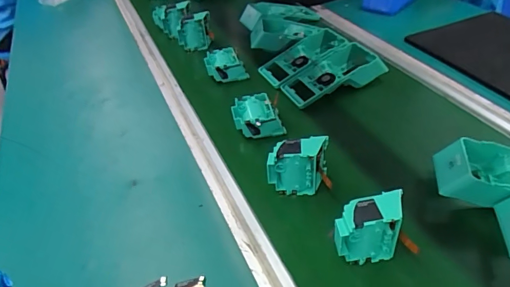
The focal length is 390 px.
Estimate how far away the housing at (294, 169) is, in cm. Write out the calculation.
Edges: (266, 166), (326, 166)
Physical size ≈ 8.1 cm
Size in the image = 326 − 266 = 60 px
Distance from the camera = focal length × physical size ÷ size in the image = 390 × 8.1 ÷ 60 = 52.6 cm
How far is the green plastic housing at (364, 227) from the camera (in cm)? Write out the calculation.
Edges: (372, 195), (371, 262)
Physical size ≈ 7.5 cm
Size in the image = √((372 − 371)² + (262 − 195)²) = 67 px
Distance from the camera = focal length × physical size ÷ size in the image = 390 × 7.5 ÷ 67 = 43.7 cm
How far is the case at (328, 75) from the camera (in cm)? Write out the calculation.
Edges: (290, 100), (374, 53)
Physical size ≈ 17.9 cm
Size in the image = √((374 − 290)² + (100 − 53)²) = 96 px
Distance from the camera = focal length × physical size ÷ size in the image = 390 × 17.9 ÷ 96 = 72.7 cm
